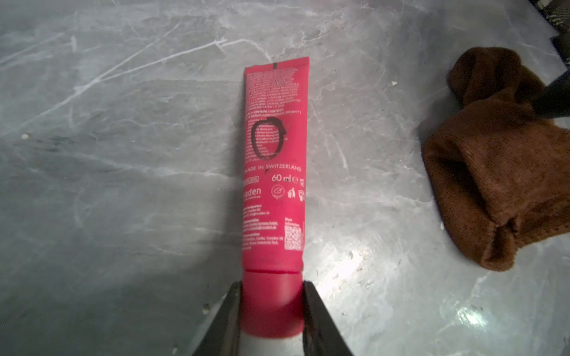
[request] My fingers need to get to the red toothpaste tube at (278,82). Left or right, up or down, forward or back, by how much each?
[reply] right: 0 mm, then up: 82 mm, then forward: 68 mm
[request] My fingers need to get to the brown cloth at (495,155). Left or right, up or down, forward or back, by how much each?
[reply] right: 141 mm, then up: 43 mm, then forward: 58 mm
